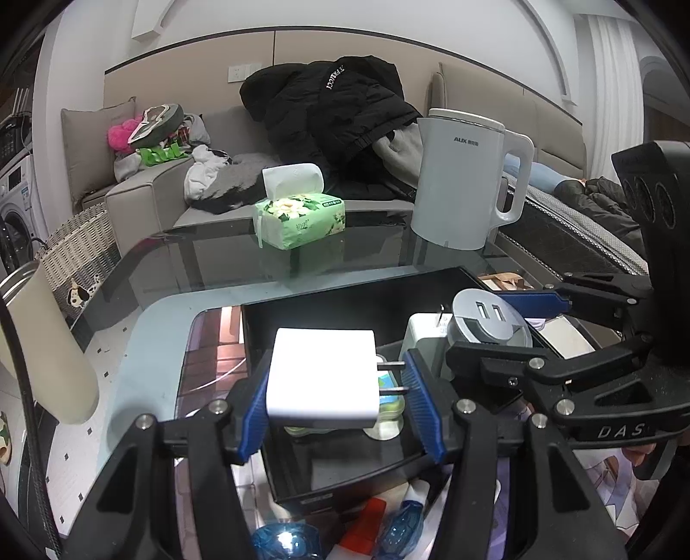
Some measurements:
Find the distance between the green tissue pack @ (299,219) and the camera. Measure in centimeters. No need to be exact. It's roughly 35 centimeters from the lens.
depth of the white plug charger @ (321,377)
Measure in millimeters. 97 millimeters or so.
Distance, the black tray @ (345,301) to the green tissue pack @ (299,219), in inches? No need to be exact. Estimated: 8 inches.
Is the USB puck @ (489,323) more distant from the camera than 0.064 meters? Yes.
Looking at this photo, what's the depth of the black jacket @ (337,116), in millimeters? It's roughly 729 millimeters from the lens.
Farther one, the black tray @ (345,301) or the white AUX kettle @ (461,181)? The white AUX kettle is more distant.
